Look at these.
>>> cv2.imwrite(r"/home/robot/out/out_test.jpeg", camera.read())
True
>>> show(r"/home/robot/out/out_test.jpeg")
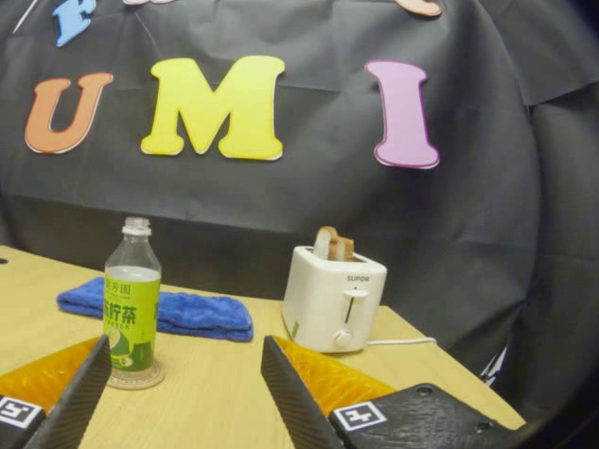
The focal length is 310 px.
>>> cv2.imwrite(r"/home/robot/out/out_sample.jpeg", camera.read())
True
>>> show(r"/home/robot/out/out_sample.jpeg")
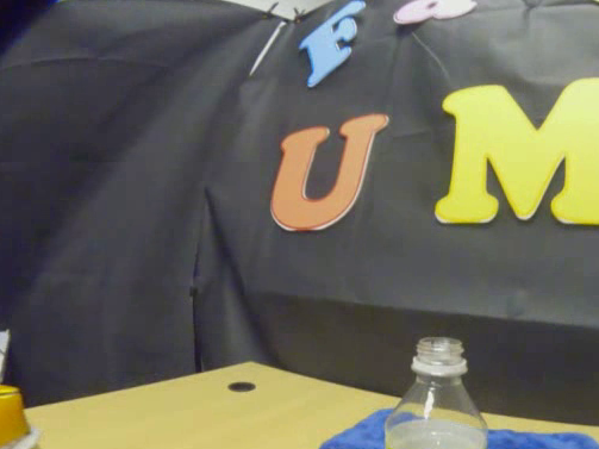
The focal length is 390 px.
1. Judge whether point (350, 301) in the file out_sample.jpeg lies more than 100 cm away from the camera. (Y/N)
N.
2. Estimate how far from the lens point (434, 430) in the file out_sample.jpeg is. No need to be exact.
I'd say 16 cm.
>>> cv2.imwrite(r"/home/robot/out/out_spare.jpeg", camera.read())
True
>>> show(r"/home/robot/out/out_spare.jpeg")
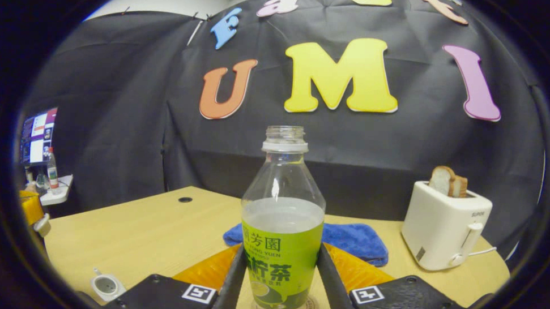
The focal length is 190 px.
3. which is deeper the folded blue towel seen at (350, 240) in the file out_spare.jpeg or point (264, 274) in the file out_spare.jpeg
It would be the folded blue towel seen at (350, 240) in the file out_spare.jpeg.
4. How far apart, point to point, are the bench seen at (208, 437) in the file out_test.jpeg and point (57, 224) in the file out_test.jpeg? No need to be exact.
About 78 cm.
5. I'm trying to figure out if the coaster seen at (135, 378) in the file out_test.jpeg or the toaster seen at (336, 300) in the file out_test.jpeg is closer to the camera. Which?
The coaster, by the look of it.
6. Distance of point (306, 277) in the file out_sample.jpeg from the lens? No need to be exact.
85 cm from the camera.
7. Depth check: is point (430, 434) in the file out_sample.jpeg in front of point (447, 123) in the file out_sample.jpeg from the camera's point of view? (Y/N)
Y.
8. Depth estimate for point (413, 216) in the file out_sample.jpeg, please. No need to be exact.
Maybe 69 cm.
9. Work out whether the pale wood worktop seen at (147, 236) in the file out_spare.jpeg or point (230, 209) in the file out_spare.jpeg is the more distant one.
Farther: point (230, 209) in the file out_spare.jpeg
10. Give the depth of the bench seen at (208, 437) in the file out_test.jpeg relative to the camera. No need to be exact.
That's 22 cm.
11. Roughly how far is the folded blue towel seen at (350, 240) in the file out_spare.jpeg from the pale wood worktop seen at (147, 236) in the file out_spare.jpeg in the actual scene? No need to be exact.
I get 48 cm.
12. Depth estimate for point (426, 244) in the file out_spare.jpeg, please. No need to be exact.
About 21 cm from the camera.
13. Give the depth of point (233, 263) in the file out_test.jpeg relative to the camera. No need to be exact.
Maybe 68 cm.
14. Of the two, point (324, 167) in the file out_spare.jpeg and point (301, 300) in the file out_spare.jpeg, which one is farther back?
Point (324, 167) in the file out_spare.jpeg, it's more distant.
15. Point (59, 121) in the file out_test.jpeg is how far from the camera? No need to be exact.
It's 67 cm away.
